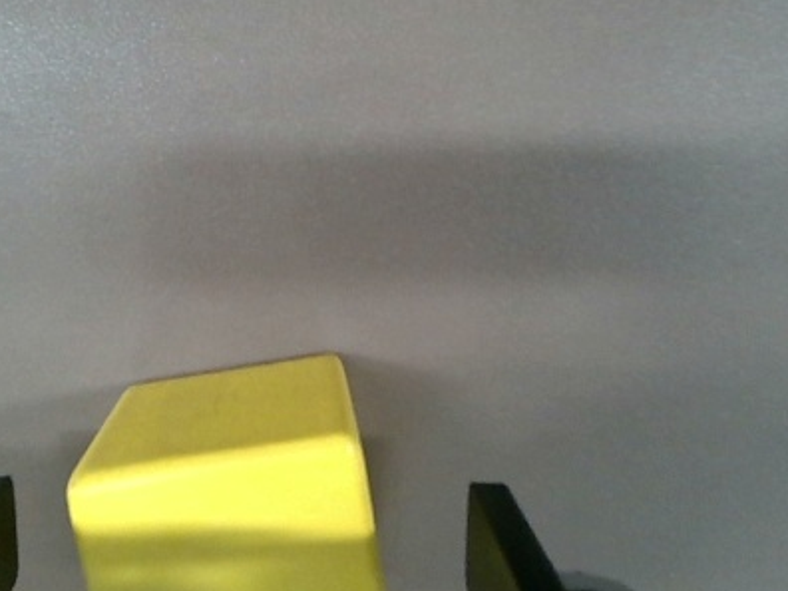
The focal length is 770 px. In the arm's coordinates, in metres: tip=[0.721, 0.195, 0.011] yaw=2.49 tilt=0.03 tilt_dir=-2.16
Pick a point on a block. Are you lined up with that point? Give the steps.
Block: at (221, 512)
Spot straight below the gripper: (248, 502)
Error right in the picture ≈ -0.002 m
Error up in the picture ≈ 0.015 m
Picture right, in the arm's axes = (cos(yaw), sin(yaw)) = (cos(2.49), sin(2.49)) = (-0.795, 0.606)
Picture up, in the arm's axes = (-sin(yaw), cos(yaw)) = (-0.606, -0.795)
Move = error right × picture right + error up × picture up = -0.002 × (-0.795, 0.606) + 0.015 × (-0.606, -0.795) = (-0.007, -0.013) m
Goal = tip + move = (0.721, 0.195) + (-0.007, -0.013) = (0.714, 0.182) m
Distance to move = √((-0.007)² + (-0.013)²) = 0.015 m
Lined up (within 0.02 m)? 0.015 < 0.02, so yes
